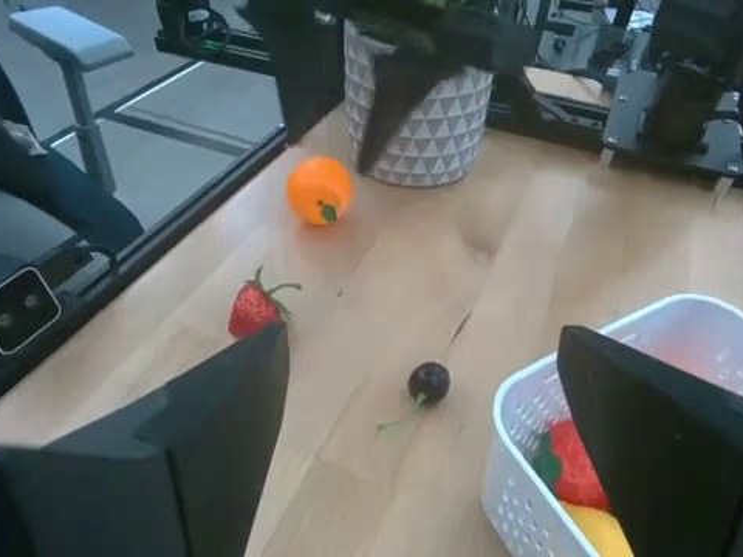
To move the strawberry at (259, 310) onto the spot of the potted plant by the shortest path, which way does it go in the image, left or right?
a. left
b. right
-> b
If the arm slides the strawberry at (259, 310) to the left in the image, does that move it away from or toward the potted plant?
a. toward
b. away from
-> b
